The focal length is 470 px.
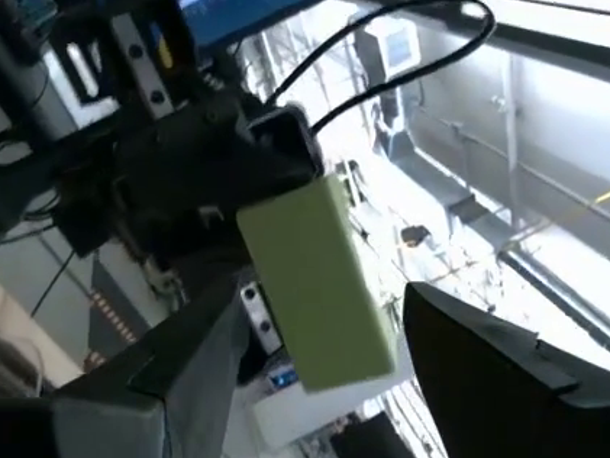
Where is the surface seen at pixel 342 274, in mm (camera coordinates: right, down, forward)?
(11, 13, 136)

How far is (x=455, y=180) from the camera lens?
446.2 centimetres

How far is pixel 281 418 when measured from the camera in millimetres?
4518

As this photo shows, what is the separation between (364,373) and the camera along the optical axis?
0.14 metres

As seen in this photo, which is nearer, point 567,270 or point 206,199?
point 206,199

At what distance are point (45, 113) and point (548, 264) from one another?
3.74m

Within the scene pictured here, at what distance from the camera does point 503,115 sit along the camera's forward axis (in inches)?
135.49

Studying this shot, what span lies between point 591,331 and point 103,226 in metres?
3.73

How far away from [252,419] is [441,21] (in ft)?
13.06

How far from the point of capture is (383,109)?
4603 mm

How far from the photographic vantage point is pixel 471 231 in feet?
13.25

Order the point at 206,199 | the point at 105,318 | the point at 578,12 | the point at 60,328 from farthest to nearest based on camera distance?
the point at 105,318 → the point at 60,328 → the point at 578,12 → the point at 206,199

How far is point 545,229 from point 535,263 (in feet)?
0.97

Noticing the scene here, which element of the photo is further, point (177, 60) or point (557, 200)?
point (557, 200)

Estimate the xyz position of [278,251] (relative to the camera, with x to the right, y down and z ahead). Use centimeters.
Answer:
(-0.8, 0.7, 13.9)

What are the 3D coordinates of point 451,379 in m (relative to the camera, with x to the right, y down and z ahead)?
(0.026, 0.027, 0.085)

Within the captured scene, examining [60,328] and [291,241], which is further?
[60,328]

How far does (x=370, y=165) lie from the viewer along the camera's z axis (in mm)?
4857

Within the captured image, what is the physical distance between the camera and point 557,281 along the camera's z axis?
3.55 metres

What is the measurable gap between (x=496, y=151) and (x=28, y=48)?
3583 mm

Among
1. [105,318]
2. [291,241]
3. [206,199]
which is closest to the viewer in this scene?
[291,241]

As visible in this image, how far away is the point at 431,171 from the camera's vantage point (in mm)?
4611

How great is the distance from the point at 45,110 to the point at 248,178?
79.7 cm
